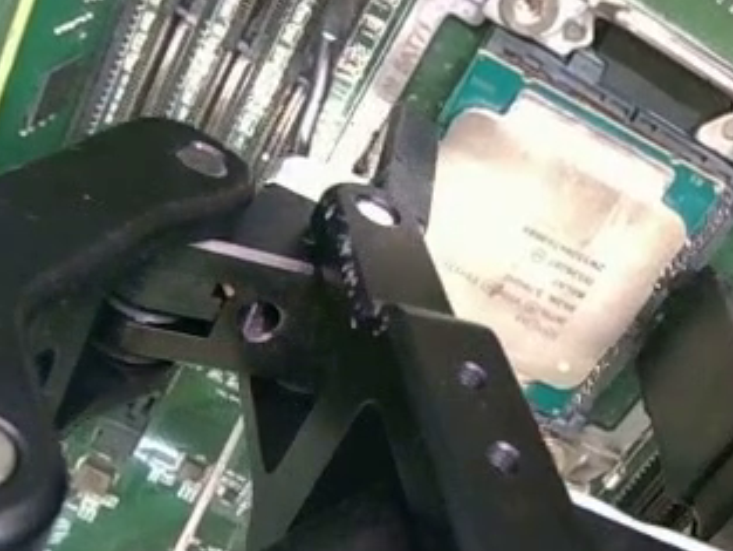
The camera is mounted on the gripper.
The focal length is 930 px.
Distance, the point at 36,280 to the point at 626,172 in cm? No need to be exact.
=> 9
Distance, the point at 588,191 to the point at 155,90 in cm? No need to be exact.
=> 7
Distance, the point at 78,109 to the point at 373,498 in cm? No need to be exact.
=> 10
Which is farther out, the point at 155,90 or the point at 36,280?
=> point at 155,90
